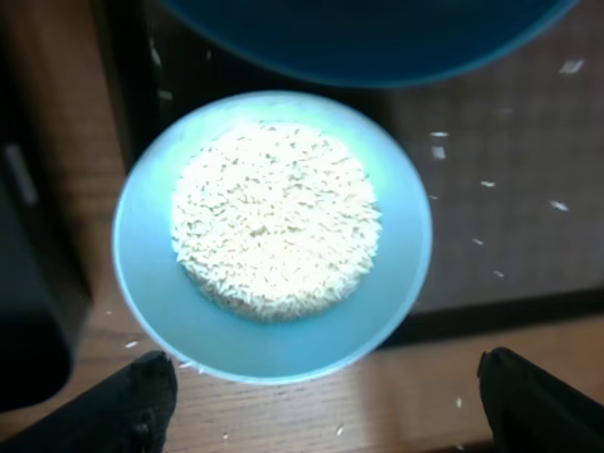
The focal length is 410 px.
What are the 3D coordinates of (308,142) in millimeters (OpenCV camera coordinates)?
(3, -38, 184)

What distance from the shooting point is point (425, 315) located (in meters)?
0.231

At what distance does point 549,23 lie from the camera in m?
0.135

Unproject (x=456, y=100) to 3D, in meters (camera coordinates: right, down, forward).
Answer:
(0.074, -0.060, 0.191)

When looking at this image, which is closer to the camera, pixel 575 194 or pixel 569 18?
pixel 569 18

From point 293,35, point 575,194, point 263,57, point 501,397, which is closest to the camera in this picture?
point 501,397

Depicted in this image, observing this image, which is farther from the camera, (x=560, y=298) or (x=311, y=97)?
(x=560, y=298)

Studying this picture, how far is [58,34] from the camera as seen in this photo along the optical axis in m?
0.165

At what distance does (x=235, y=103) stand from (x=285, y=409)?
0.186m

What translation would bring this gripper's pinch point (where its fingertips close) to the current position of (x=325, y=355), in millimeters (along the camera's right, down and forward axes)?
(6, 24, 87)

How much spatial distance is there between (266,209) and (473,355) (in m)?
0.163

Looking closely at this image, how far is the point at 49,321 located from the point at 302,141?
0.498ft

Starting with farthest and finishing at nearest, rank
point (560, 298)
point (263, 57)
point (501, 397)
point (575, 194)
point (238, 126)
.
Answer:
point (560, 298), point (575, 194), point (238, 126), point (263, 57), point (501, 397)

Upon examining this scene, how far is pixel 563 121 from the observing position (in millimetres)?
201

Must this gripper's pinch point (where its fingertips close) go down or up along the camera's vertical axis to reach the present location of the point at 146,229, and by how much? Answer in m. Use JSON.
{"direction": "up", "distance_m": 0.033}

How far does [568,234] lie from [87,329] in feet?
0.872

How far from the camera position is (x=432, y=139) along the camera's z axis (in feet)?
0.644

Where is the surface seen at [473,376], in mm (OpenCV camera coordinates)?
(110, 96, 254)

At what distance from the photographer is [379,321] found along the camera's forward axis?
177 mm

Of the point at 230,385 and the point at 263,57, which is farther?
the point at 230,385

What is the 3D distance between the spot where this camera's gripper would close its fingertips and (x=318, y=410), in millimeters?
173

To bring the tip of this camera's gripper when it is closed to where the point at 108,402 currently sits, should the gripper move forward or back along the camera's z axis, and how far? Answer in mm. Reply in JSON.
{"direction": "back", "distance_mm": 25}

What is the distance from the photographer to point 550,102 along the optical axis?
0.196 meters

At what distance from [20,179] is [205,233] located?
7.3 centimetres

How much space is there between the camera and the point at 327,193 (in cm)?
18.9

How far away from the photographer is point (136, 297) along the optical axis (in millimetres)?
158

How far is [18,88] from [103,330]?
118mm
